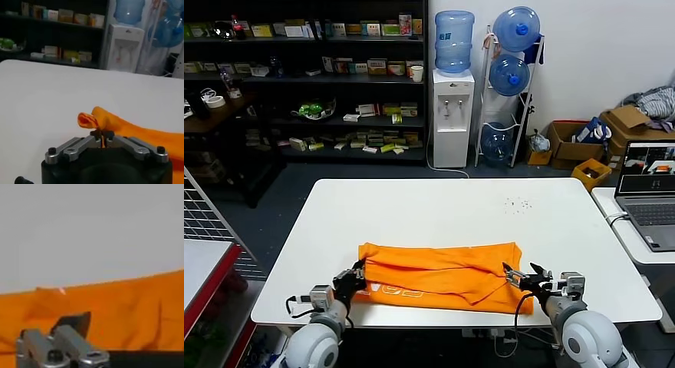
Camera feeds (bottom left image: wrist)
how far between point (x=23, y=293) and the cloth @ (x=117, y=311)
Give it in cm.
11.6
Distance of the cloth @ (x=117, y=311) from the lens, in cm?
34.4
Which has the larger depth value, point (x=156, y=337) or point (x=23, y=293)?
point (x=23, y=293)
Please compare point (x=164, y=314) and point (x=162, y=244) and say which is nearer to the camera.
point (x=164, y=314)
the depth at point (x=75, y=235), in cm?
45.9
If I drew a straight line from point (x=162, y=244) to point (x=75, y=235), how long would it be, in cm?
12.1
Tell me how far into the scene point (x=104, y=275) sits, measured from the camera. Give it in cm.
39.0
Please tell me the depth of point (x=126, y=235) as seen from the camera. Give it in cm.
43.1
